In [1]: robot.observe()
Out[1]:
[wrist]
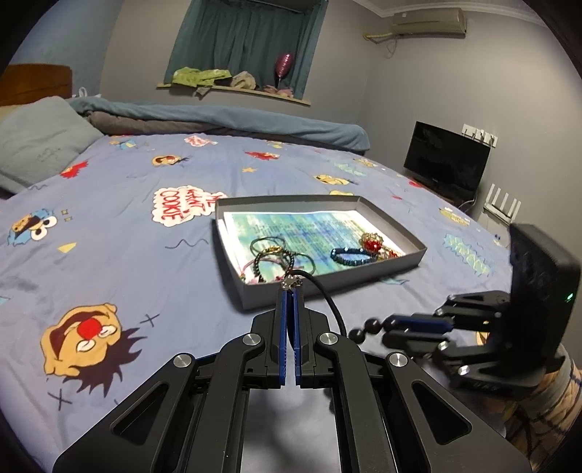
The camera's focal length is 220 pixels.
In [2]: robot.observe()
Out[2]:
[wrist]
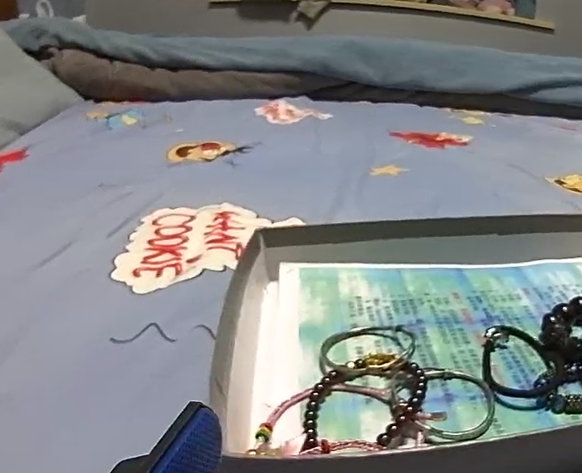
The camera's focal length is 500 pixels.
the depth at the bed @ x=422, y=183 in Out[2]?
513 millimetres

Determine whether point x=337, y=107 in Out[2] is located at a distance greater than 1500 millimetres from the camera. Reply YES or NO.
NO

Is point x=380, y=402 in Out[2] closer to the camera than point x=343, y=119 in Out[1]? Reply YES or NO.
YES

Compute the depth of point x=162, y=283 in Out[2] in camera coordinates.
310 millimetres

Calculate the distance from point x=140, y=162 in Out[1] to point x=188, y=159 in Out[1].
148 millimetres

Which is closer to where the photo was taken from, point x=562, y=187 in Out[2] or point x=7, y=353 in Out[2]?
point x=7, y=353 in Out[2]

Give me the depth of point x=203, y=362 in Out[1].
73 millimetres

